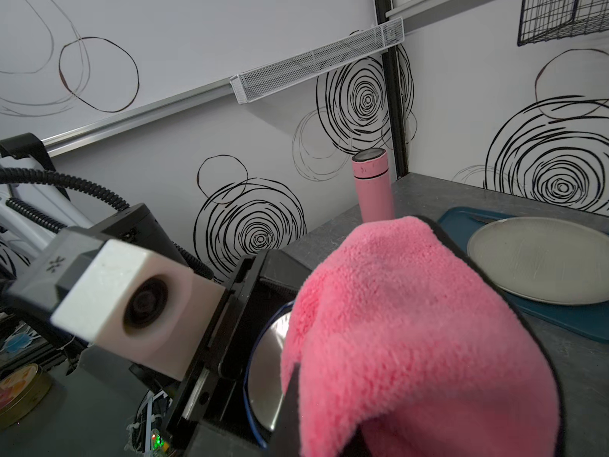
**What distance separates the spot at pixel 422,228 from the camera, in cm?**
10.5 centimetres

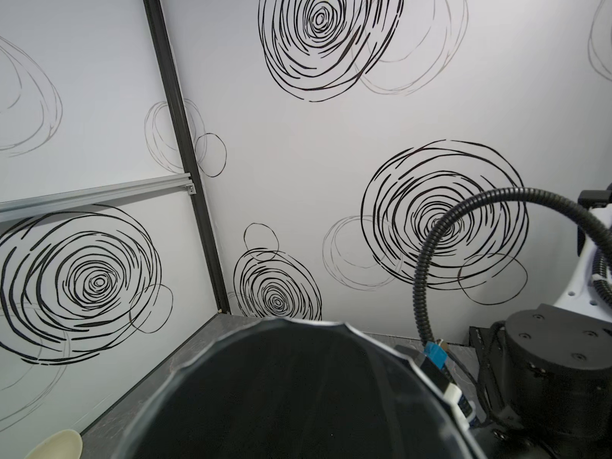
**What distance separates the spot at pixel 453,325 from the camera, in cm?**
61.4 centimetres

